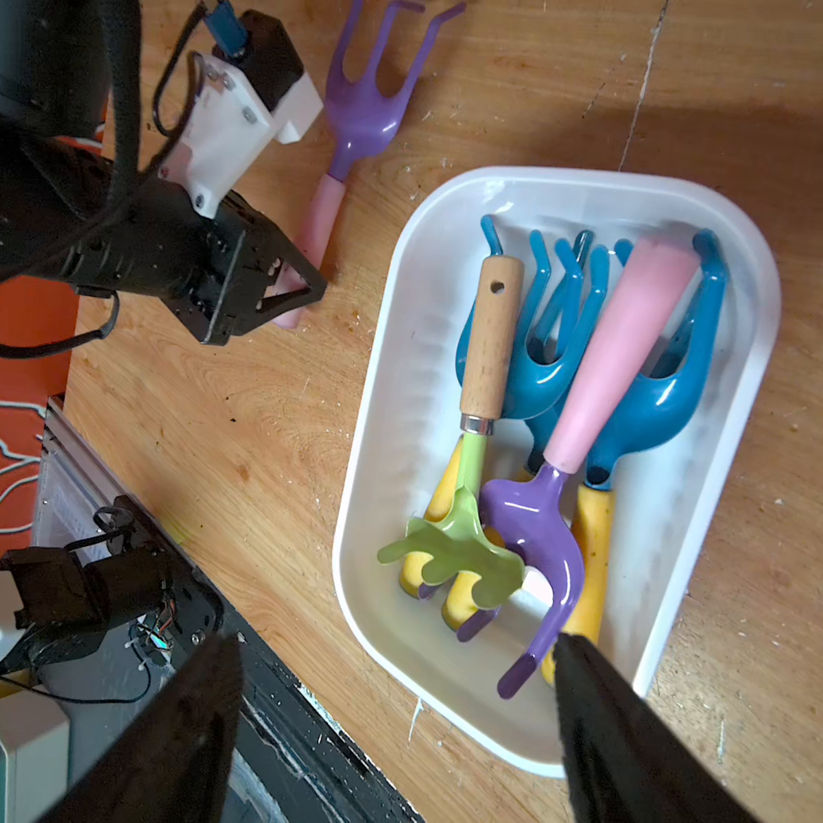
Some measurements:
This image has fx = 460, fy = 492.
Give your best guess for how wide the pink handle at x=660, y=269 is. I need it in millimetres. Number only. 23
